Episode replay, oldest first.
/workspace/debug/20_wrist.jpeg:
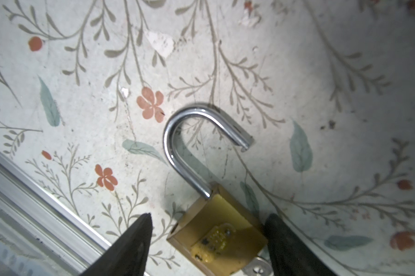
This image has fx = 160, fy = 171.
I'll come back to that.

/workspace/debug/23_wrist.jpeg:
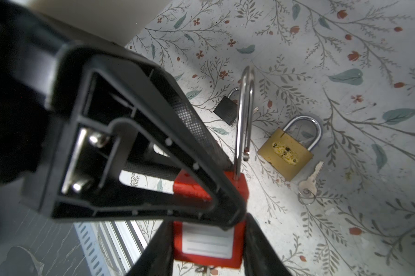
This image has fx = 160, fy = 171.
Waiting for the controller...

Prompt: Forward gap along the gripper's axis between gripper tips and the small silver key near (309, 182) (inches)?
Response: 3.0 in

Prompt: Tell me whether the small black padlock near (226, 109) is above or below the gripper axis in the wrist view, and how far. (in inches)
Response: Up by 0.7 in

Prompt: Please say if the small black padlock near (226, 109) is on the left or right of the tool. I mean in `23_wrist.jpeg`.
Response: Right

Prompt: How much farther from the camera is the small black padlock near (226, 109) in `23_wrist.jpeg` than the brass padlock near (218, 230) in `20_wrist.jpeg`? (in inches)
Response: 5.3 in

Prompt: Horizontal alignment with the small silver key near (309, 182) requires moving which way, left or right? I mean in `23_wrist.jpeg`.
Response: Right

